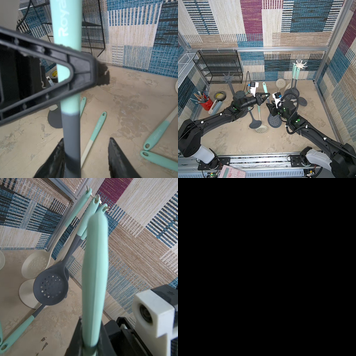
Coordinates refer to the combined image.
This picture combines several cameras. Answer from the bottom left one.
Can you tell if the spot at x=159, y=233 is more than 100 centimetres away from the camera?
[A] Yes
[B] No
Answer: B
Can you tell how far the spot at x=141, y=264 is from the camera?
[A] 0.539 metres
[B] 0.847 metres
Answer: A
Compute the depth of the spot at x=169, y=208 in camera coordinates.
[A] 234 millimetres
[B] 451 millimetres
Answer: B
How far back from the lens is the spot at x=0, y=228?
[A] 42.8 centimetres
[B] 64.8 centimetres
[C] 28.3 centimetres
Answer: A
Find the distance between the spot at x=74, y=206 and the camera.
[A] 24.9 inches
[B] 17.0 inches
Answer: A
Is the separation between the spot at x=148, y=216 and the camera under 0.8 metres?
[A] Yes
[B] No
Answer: A
